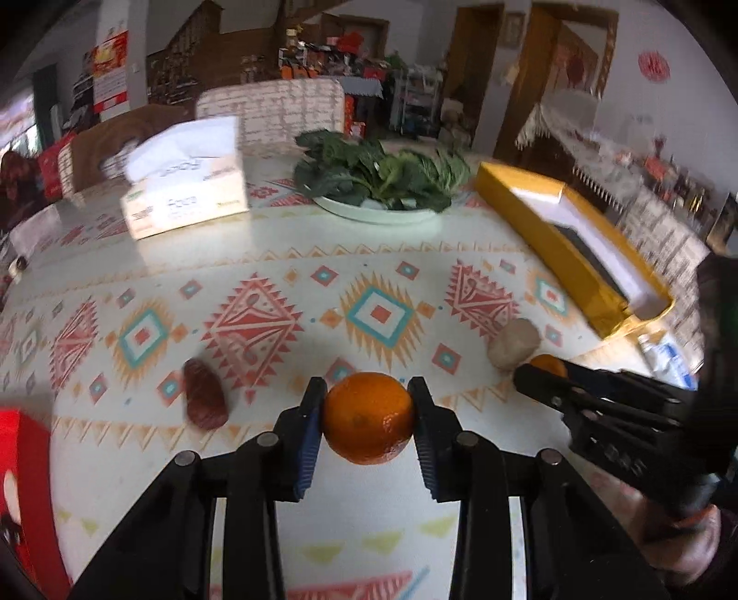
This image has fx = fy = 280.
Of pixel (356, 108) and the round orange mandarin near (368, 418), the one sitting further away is pixel (356, 108).
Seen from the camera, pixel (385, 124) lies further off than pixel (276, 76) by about 62.2 inches.
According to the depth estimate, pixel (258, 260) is 8.8 inches from the camera.
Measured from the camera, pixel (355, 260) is 9.3 inches away.
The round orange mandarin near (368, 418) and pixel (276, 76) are 102.1 inches apart.
